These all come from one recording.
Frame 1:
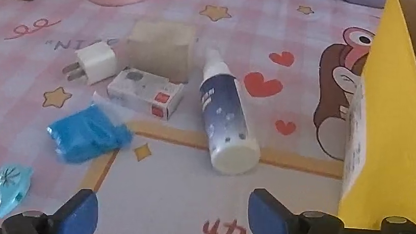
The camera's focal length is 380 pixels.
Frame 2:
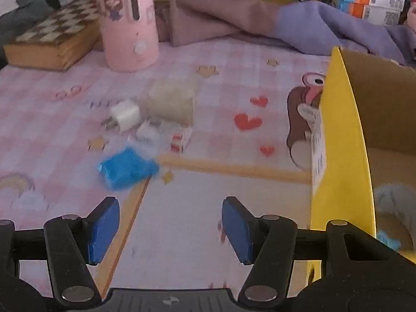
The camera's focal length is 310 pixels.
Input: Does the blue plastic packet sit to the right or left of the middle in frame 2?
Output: left
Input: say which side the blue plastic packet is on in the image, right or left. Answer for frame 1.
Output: left
